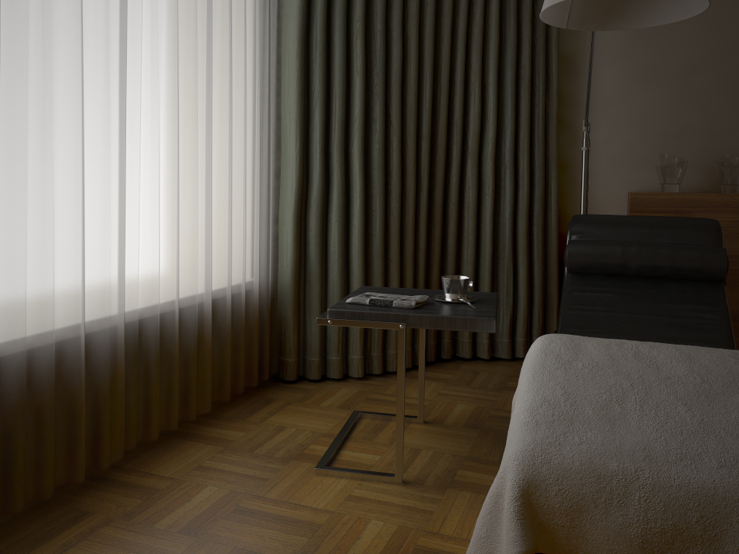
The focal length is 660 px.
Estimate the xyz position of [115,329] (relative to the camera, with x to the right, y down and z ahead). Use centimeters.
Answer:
(-78, 16, 204)

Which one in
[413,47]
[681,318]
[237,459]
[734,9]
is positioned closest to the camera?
[237,459]

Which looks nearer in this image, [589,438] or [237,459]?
[589,438]

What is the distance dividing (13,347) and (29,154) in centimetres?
50

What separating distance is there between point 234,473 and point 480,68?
7.31 feet

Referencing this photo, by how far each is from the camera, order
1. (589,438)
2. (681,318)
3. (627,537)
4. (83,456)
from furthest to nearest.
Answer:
1. (681,318)
2. (83,456)
3. (589,438)
4. (627,537)

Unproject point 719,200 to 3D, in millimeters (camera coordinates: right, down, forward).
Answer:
(1622, -356, 3044)

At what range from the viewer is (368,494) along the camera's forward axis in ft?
6.55

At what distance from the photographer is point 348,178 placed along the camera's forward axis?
3.02 m

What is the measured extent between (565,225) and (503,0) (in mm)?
1281

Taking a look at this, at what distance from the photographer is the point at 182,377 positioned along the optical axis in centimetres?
243

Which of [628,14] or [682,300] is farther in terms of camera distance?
[682,300]

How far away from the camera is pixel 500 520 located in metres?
1.42

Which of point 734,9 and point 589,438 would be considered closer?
point 589,438

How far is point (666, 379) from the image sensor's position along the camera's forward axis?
60.3 inches

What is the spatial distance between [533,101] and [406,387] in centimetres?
163

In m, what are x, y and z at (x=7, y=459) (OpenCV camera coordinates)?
(-0.93, 0.47, 1.74)

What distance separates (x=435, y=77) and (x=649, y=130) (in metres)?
1.23

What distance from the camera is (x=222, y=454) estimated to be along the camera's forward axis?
2258mm

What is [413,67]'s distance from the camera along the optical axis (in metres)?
3.06

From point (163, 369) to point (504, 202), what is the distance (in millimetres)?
1914

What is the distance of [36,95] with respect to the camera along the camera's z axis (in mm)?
1699

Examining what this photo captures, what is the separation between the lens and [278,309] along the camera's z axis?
119 inches
